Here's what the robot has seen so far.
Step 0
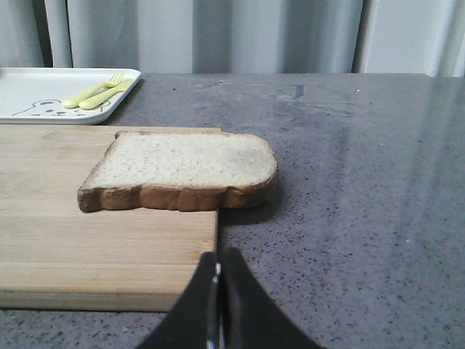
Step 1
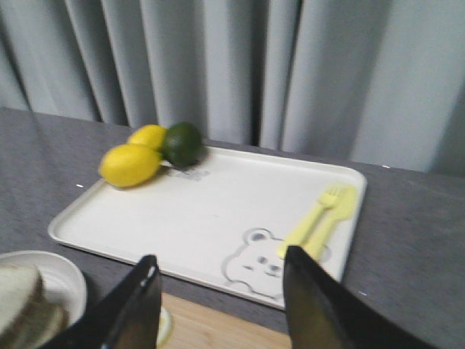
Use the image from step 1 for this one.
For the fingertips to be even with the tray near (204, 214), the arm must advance 14 inches.
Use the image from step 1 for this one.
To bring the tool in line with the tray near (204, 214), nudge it left.
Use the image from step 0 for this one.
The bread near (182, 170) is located 7 inches from the end effector's fingertips.
